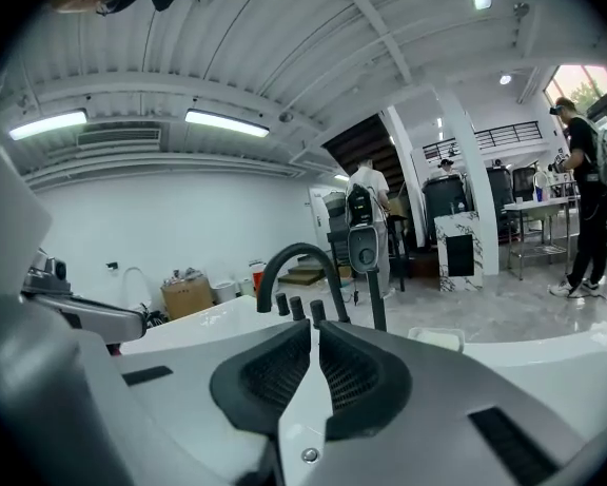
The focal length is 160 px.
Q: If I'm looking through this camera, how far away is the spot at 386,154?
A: Somewhere near 3227 mm.
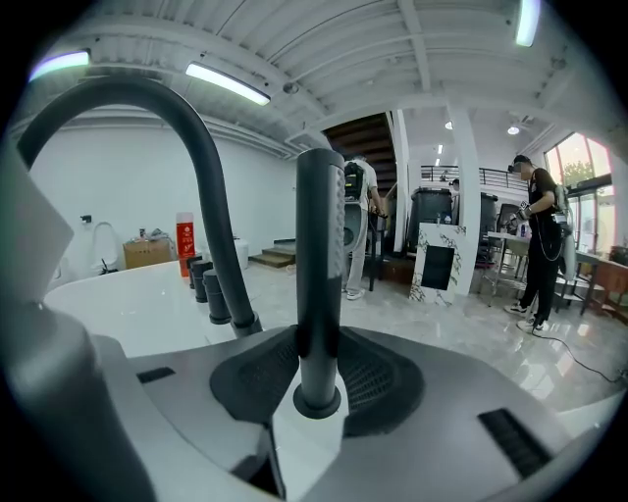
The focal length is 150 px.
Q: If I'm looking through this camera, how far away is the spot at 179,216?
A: Somewhere near 408 mm.
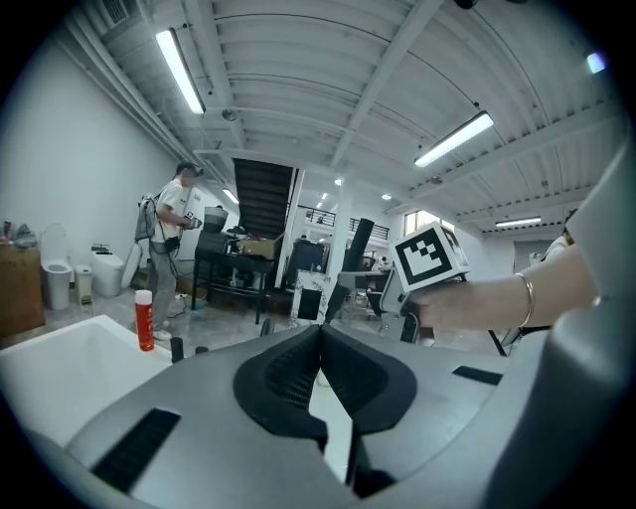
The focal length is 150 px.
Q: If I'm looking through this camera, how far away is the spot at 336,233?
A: Somewhere near 2938 mm.
